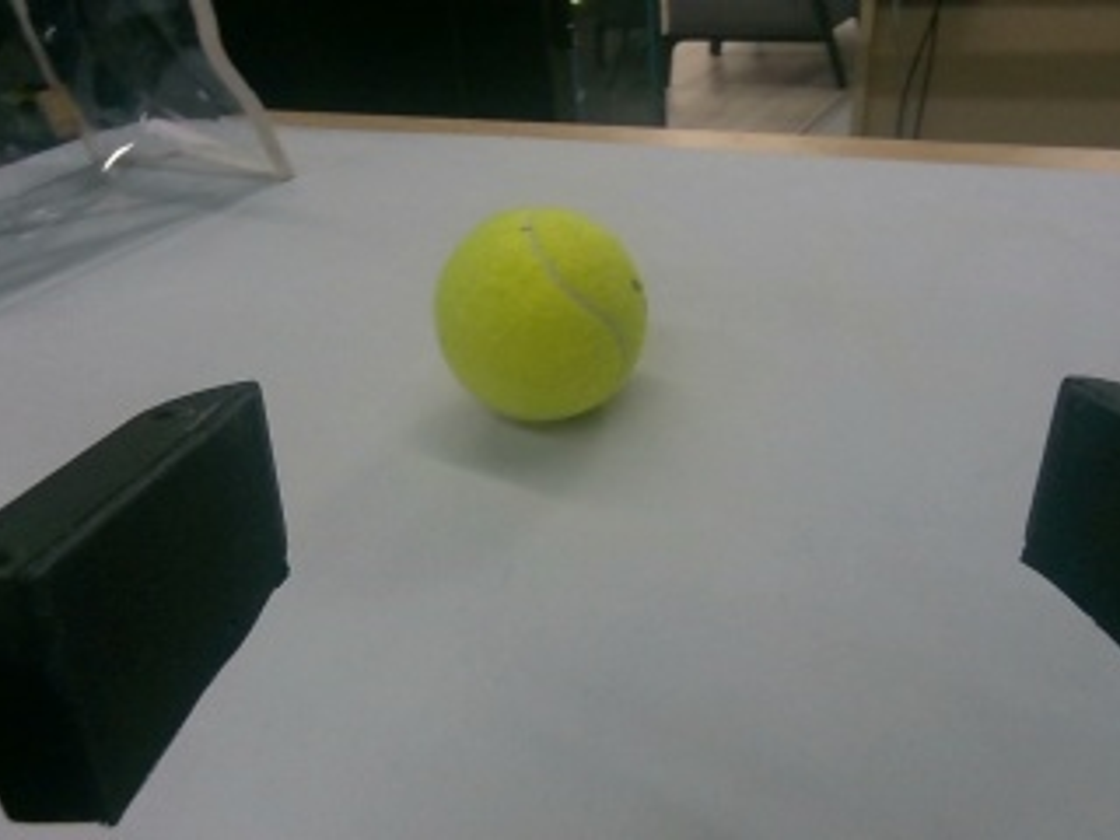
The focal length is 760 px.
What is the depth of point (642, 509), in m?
0.21
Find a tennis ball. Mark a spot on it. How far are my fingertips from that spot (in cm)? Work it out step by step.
Where the fingertips would meet: at (660, 463), depth ~ 11.2 cm
Tennis ball: at (544, 306), depth ~ 20.7 cm
Ahead = object depth - fingertip depth = 20.7 - 11.2 = 9.5 cm
Right of the fingertips ~ -2.4 cm
Down from the fingertips ~ -3.7 cm
Straight-line distance = sqrt(ahead**2 + right**2 + down**2) = sqrt(9.5**2 + (-2.4)**2 + (-3.7)**2) = 10.5 cm
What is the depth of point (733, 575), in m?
0.19
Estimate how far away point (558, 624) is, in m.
0.18
